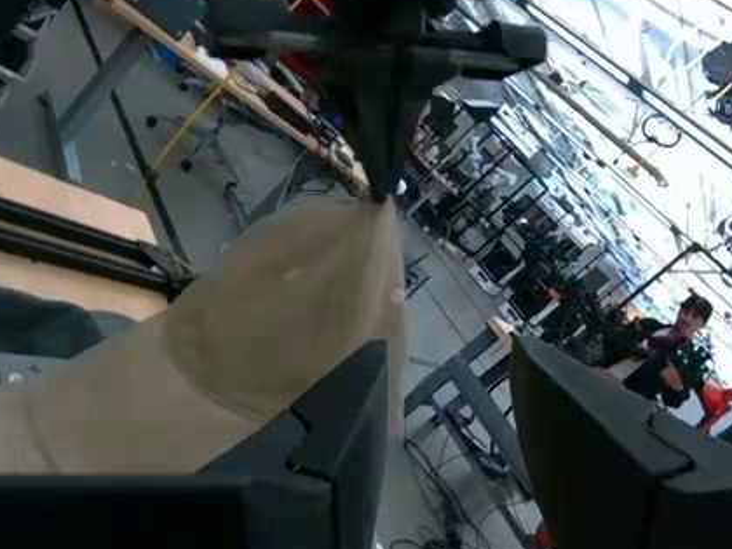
Length of the straight line joining pixel (483, 490) and pixel (251, 68)?
A. 242.3 cm B. 388.4 cm C. 151.1 cm D. 94.3 cm
A
Work out how far pixel (657, 506) is from the camera's viewpoint.
A. 12.0 cm B. 1.2 cm C. 5.6 cm D. 2.7 cm
C
Identify the one closer to the camera: pixel (213, 230) or pixel (215, 7).
A. pixel (215, 7) B. pixel (213, 230)
A
In this image, which is closer: pixel (525, 53) or pixel (251, 68)?
A. pixel (525, 53) B. pixel (251, 68)
A
what is distance of pixel (483, 490) to the camera
A. 63.6 cm B. 136.7 cm C. 294.1 cm
C
